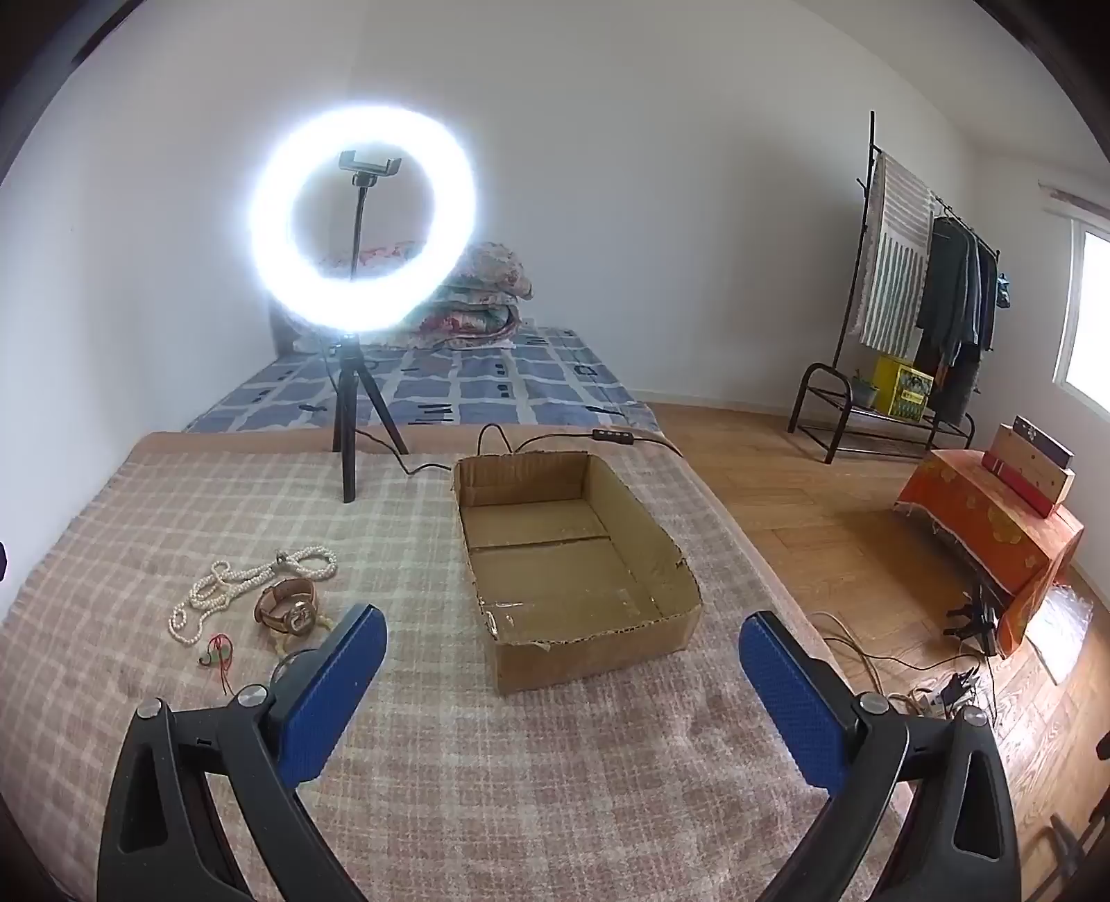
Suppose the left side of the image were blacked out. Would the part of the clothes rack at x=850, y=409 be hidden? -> no
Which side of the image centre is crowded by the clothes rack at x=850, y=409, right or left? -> right
